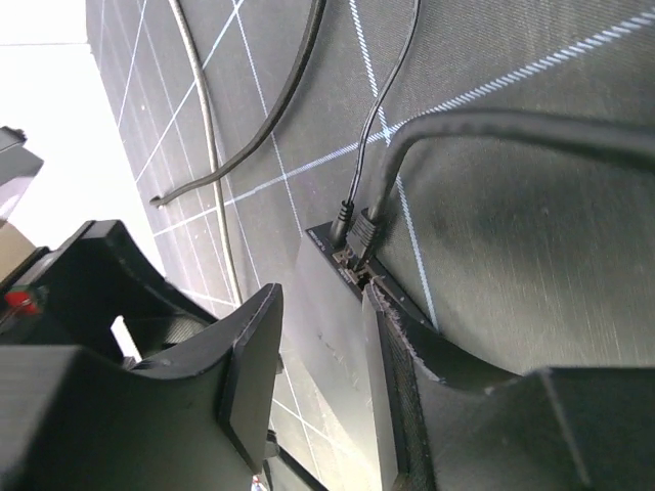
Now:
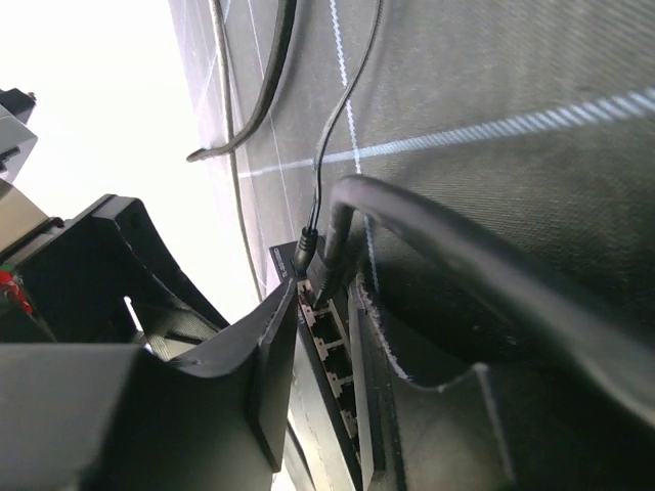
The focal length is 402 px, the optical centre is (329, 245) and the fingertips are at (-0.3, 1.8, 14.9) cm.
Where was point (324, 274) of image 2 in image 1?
[370, 231]
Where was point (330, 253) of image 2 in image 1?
[377, 209]
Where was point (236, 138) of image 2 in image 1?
[231, 161]
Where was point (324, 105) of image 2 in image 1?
[348, 105]
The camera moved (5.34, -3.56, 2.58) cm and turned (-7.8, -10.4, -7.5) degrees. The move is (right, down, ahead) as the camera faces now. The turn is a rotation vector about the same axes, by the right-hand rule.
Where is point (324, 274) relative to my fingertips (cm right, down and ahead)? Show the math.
Same point in image 1: (370, 231)
Lens distortion: small
Without the rotation = (370, 231) rotated by (7.8, 10.4, 7.5) degrees = (452, 185)
Disparity in x = 452 - 324 = 128 px
Pixels from centre = 452 - 329 = 123 px
Depth = (focal length · move right - pixels from centre · move ahead) / disparity = (402 · 5.34 - 123 · 2.58) / 128 = (2146.68 - 317.34) / 128 = 1829.34 / 128 = 14.3 cm
Right of the camera = (x - centre x) · depth / focal length = (324 - 329) · 14.3 / 402 = -0.2 cm
Down from the camera = (y - centre y) · depth / focal length = (274 - 245) · 14.3 / 402 = 1.0 cm
From the fingertips = (right, down, depth) - fingertips = (-0.2, 1.0, 14.3) - (-0.3, 1.8, 14.9) = (0.1, -0.8, -0.6) cm
Would the fingertips close on that exact spot? yes
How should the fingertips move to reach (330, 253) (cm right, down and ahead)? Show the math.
Same point in image 1: (377, 209)
Lens distortion: small
Without the rotation = (377, 209) rotated by (7.8, 10.4, 7.5) degrees = (464, 162)
Disparity in x = 464 - 330 = 134 px
Pixels from centre = 464 - 329 = 135 px
Depth = (focal length · move right - pixels from centre · move ahead) / disparity = (402 · 5.34 - 135 · 2.58) / 134 = (2146.68 - 348.3) / 134 = 1798.38 / 134 = 13.4 cm
Right of the camera = (x - centre x) · depth / focal length = (330 - 329) · 13.4 / 402 = 0.0 cm
Down from the camera = (y - centre y) · depth / focal length = (253 - 245) · 13.4 / 402 = 0.3 cm
From the fingertips = (right, down, depth) - fingertips = (0.0, 0.3, 13.4) - (-0.3, 1.8, 14.9) = (0.3, -1.5, -1.5) cm
Would the fingertips close on that exact spot? no
